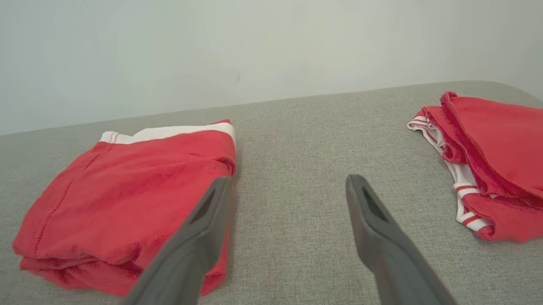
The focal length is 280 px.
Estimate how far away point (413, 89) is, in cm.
45.1
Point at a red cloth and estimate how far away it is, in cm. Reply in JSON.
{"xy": [114, 206], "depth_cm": 21.4}
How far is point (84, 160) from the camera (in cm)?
26.8
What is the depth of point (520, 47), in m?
0.596
